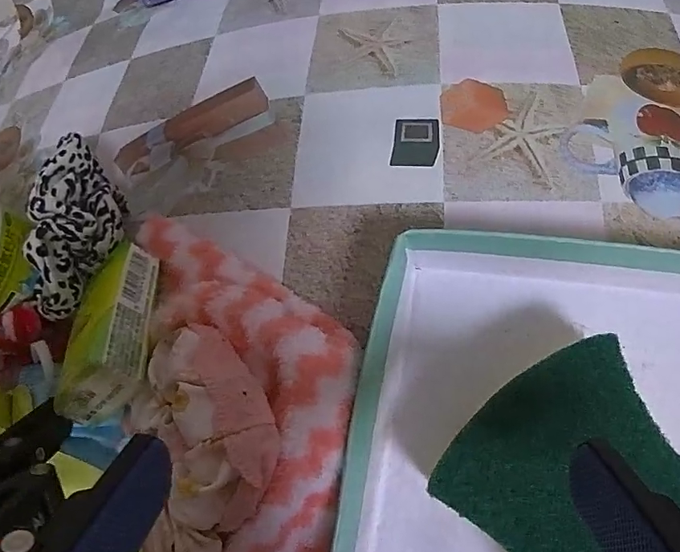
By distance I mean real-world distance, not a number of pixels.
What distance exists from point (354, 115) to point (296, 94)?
3.6cm

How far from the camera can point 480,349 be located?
17.2cm

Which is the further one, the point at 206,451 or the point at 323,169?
the point at 323,169

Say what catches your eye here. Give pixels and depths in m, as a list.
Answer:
- pink towel (278, 372): 0.151 m
- white tray (663, 284): 0.156 m

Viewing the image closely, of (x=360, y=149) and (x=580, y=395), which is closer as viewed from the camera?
(x=580, y=395)

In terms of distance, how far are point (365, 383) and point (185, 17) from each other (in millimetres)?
273

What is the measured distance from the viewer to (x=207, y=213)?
8.90 inches

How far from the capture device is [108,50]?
0.301m

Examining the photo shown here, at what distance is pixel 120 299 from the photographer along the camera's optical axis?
17.2cm

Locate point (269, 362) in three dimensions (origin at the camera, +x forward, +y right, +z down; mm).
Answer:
(153, -22, 27)

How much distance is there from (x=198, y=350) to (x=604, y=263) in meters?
0.142

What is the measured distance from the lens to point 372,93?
0.736 ft

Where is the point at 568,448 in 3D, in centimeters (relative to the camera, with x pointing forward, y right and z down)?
(12.7, 6.7, 5.0)

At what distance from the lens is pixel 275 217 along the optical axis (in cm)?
21.5

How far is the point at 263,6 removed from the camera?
27.0cm

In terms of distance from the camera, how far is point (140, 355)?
167mm

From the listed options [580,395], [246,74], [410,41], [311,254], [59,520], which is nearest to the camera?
[59,520]

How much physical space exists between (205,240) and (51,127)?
0.607ft
